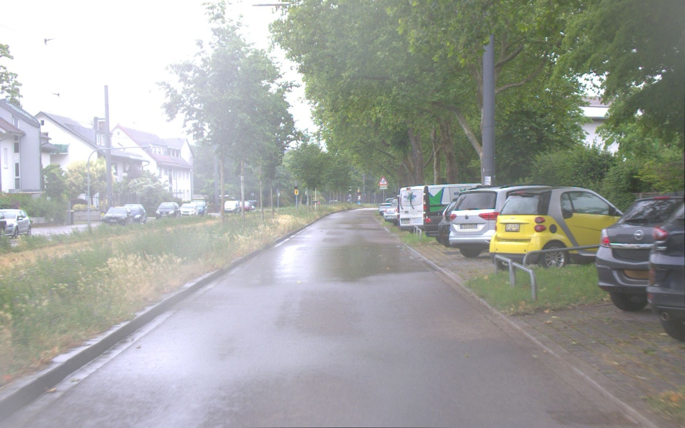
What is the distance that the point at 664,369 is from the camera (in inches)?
398

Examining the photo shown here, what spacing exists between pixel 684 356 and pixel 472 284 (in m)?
8.97

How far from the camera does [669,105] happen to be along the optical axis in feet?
86.8

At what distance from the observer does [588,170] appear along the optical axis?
145ft

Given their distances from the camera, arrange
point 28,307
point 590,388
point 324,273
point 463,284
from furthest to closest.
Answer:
point 324,273 → point 463,284 → point 28,307 → point 590,388

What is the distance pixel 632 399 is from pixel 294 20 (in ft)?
136

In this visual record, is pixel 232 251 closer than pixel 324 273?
No

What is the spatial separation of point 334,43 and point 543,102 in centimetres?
1407

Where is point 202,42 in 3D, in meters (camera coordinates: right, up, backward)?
(-3.82, 4.62, -34.02)

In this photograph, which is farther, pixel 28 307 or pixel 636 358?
pixel 28 307

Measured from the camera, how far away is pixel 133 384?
31.6 ft

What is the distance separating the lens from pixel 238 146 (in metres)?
33.7

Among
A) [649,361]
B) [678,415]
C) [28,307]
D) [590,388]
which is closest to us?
[678,415]

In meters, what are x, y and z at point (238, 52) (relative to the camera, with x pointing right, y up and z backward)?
(-2.77, 4.23, -33.10)

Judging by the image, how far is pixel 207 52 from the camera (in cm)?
3395

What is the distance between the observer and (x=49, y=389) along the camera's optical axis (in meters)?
9.26

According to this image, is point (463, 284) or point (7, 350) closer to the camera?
point (7, 350)

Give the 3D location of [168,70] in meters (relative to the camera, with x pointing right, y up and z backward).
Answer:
(-4.80, 3.84, -34.04)

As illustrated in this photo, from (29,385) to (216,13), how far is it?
25.8 meters

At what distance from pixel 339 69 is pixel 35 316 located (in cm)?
3637

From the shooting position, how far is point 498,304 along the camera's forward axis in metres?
15.9

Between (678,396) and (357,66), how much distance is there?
39.8 meters

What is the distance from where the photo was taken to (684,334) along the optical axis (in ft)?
37.0
